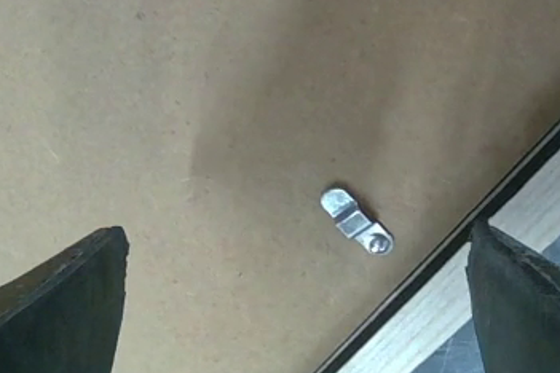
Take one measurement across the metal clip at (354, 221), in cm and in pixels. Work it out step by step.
True size ≈ 2.3 cm
Opposite edges: (325, 192), (385, 252)
Size in pixels = sqrt((385 - 325)^2 + (252 - 192)^2) = 85 px
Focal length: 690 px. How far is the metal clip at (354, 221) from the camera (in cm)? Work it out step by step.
Depth = focal length * true size / size in pixels = 690 * 2.3 / 85 = 18.7 cm
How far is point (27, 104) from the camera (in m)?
0.180
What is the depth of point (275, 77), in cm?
16.6
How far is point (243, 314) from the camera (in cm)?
19.9
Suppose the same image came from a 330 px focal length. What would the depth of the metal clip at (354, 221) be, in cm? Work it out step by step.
Depth = focal length * true size / size in pixels = 330 * 2.3 / 85 = 8.9 cm
